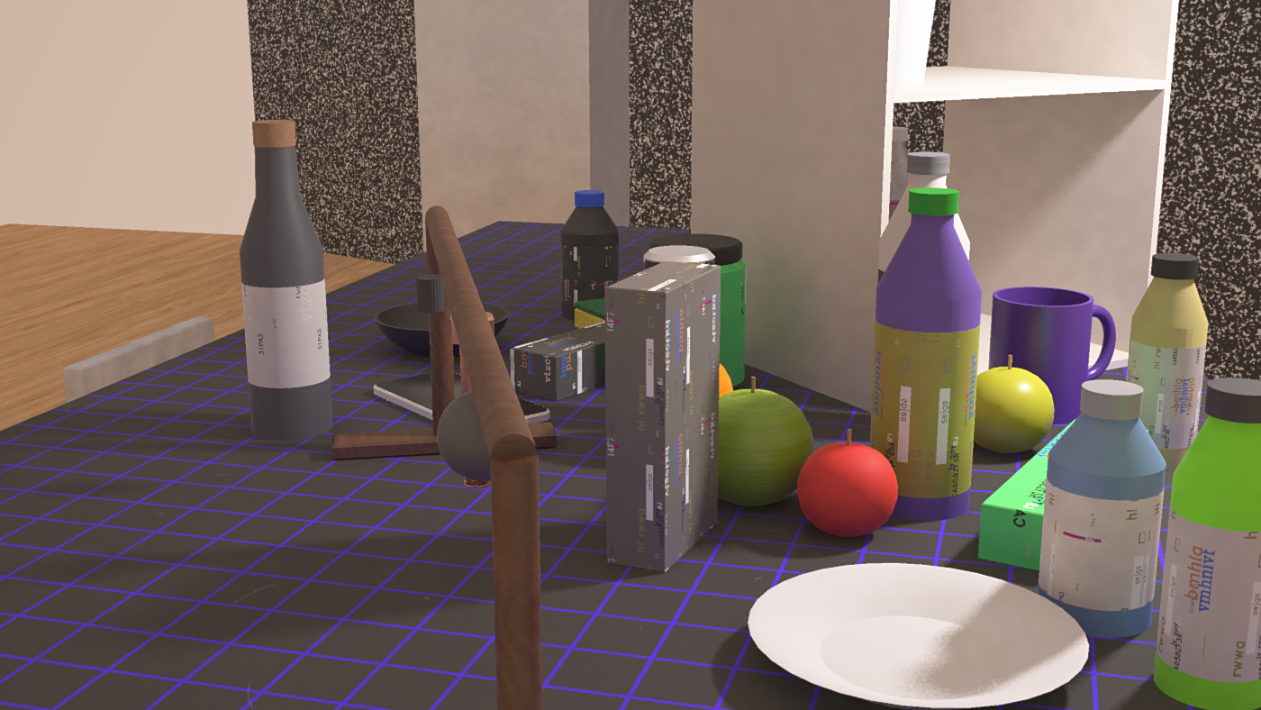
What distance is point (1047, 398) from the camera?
101.0 cm

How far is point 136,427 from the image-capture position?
1097mm

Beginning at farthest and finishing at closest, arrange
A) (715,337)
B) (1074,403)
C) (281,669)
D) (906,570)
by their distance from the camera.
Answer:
1. (1074,403)
2. (715,337)
3. (906,570)
4. (281,669)

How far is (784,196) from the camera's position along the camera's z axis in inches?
47.07

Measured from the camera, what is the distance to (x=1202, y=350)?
982 mm

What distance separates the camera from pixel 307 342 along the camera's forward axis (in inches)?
41.53

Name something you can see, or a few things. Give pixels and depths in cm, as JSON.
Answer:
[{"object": "bottle", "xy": [1169, 354], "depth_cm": 97.6}]

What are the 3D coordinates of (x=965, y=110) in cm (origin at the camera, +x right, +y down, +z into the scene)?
(33.2, -24.3, 142.7)

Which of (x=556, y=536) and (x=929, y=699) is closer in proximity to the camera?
(x=929, y=699)

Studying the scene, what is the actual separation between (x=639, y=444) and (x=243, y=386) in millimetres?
521

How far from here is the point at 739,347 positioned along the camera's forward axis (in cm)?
118.5

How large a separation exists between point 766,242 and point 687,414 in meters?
0.425

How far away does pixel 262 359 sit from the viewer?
3.453 feet

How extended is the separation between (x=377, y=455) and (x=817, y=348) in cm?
37.8

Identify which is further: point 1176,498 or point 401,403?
point 401,403

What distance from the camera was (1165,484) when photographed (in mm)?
967

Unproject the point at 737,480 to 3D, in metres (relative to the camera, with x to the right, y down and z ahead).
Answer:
(0.066, 0.078, 0.896)

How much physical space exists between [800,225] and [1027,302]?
0.628ft
